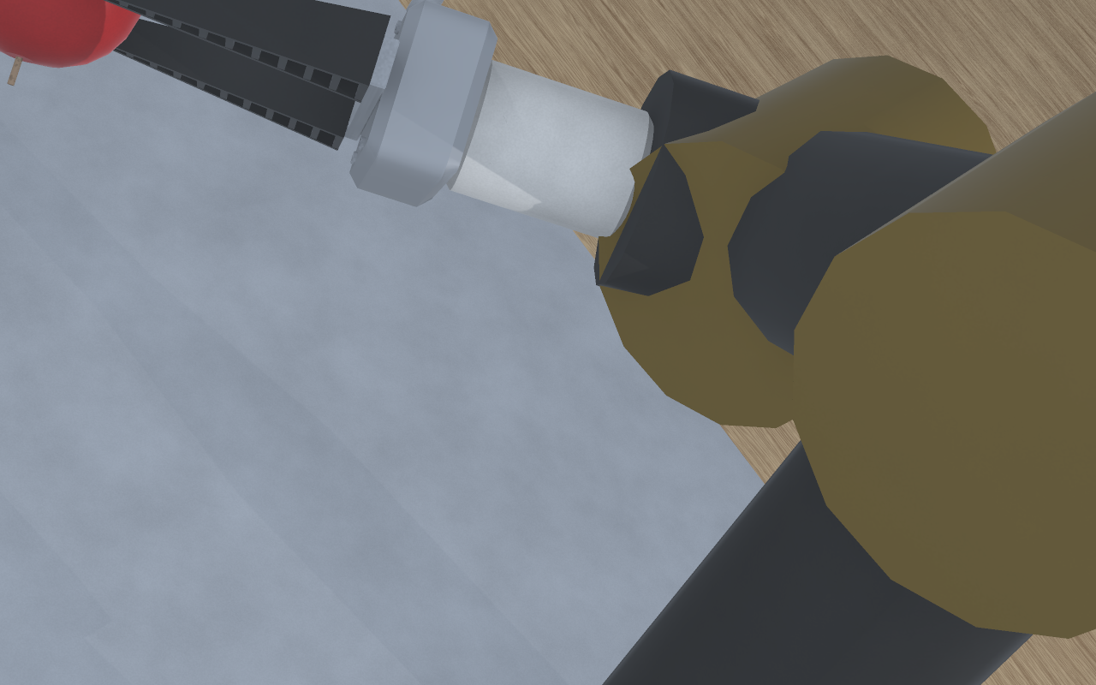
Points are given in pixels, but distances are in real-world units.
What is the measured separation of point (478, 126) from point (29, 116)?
0.409 meters

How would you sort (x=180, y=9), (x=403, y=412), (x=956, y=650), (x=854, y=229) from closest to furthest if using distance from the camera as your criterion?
(x=956, y=650) < (x=854, y=229) < (x=180, y=9) < (x=403, y=412)

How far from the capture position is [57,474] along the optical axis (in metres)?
0.930

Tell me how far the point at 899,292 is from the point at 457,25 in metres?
0.269

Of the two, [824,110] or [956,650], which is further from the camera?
[824,110]

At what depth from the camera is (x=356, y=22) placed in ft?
2.218

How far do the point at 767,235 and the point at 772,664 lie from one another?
0.531ft

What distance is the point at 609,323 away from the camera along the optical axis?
1171 mm

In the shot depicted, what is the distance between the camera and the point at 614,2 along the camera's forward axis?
280.3 centimetres

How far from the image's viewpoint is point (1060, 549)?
0.480m

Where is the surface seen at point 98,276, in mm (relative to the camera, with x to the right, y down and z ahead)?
(-223, -33, 1010)

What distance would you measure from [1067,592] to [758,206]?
24.1 cm

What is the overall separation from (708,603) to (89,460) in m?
0.434

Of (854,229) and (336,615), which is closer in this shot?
(854,229)

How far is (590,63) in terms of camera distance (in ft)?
8.841

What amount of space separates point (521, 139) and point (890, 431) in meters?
0.264

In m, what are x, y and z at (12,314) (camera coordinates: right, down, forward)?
(-0.256, -0.013, 0.971)

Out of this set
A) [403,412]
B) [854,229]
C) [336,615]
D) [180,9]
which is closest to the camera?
[854,229]

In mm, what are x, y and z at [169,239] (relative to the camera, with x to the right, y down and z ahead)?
(-195, -53, 1047)

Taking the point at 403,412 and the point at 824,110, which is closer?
the point at 824,110

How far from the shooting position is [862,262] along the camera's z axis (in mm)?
485

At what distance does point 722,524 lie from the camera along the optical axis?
44.05 inches

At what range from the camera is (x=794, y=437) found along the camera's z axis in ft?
8.042
